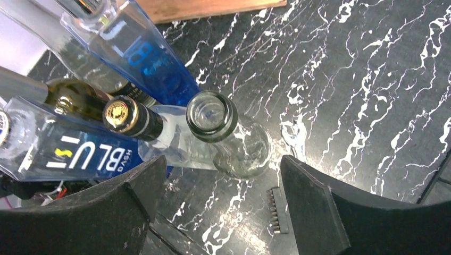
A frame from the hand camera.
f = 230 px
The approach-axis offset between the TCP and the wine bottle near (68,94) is 13cm.
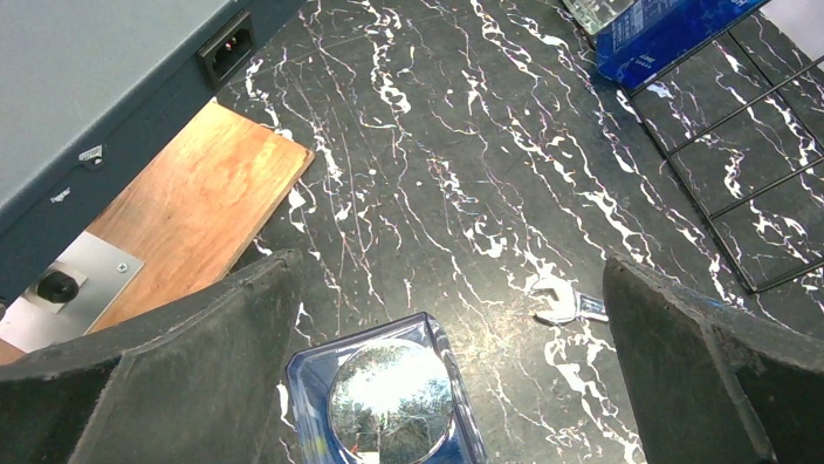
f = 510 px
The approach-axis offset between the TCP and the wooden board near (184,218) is 20cm.
